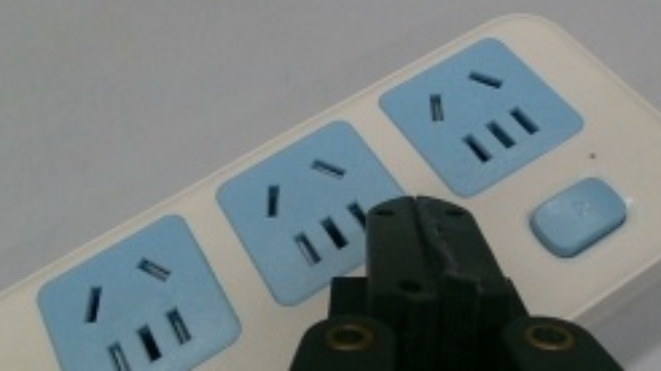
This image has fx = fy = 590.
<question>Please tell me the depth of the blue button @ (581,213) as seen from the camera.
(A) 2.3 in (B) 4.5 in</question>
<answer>B</answer>
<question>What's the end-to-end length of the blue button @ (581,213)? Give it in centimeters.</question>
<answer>1.8 cm</answer>
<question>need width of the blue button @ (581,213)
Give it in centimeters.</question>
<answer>1.2 cm</answer>
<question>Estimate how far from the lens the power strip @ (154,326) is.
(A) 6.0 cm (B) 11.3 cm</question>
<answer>B</answer>
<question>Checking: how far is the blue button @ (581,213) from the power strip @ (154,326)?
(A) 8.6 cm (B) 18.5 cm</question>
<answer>A</answer>
